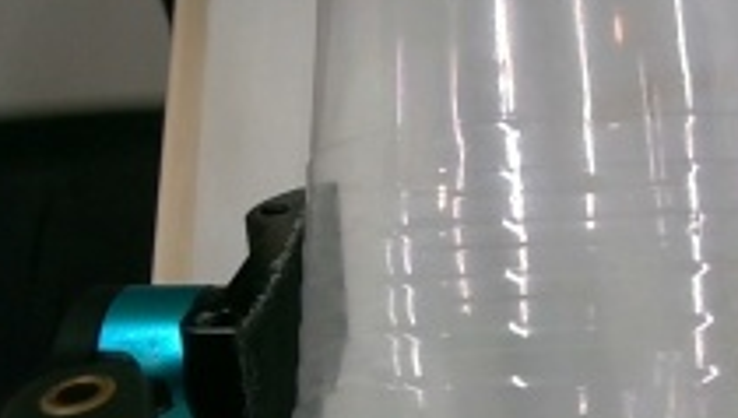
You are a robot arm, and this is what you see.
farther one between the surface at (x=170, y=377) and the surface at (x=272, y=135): the surface at (x=272, y=135)
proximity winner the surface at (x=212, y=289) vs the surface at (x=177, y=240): the surface at (x=212, y=289)
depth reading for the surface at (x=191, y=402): 6.3cm
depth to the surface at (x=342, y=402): 6.9cm
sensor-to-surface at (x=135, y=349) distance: 6.4cm
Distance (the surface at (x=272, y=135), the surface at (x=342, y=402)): 17.6cm
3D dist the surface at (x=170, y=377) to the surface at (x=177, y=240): 16.6cm
